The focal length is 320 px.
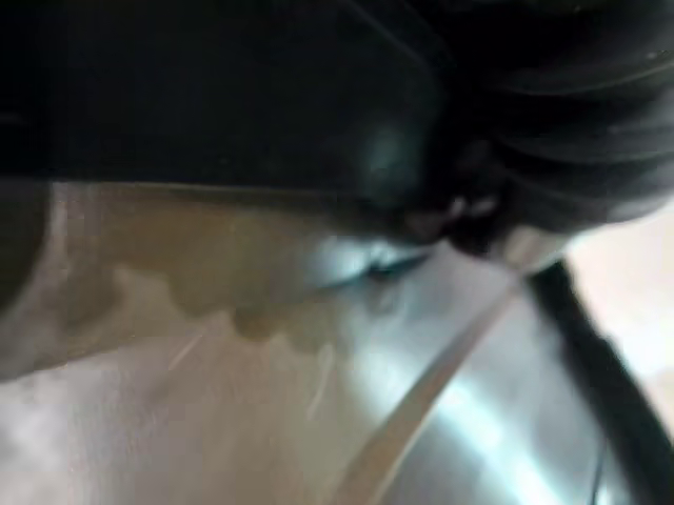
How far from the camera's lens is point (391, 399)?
0.14 meters

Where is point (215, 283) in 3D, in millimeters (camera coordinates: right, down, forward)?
(-43, 7, 103)

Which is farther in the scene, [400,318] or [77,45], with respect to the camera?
[400,318]

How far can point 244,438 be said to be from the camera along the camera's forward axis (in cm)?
9.0

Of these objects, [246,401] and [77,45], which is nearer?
[77,45]

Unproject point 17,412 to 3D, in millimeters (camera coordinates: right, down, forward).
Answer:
(-75, 34, 70)

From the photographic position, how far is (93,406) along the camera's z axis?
0.260ft

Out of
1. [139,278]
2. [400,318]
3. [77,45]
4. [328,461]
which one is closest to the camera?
[77,45]

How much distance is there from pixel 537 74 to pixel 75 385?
129 millimetres

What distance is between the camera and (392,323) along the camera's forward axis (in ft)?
0.48

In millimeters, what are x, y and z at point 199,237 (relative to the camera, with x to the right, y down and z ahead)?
(-46, -8, 99)

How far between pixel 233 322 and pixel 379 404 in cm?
7.2

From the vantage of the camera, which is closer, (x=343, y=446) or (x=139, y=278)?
(x=139, y=278)

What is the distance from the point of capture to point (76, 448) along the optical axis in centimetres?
7.5

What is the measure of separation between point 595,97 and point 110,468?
14.1 centimetres

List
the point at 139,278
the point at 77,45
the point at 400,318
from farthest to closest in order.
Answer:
1. the point at 400,318
2. the point at 139,278
3. the point at 77,45

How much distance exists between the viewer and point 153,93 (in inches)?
3.07

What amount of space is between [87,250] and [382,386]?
0.373 feet

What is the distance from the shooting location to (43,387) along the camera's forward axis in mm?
75

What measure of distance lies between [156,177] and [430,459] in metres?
0.15

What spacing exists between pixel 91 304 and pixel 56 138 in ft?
0.14

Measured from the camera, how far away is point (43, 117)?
70 millimetres

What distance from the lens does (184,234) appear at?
96mm
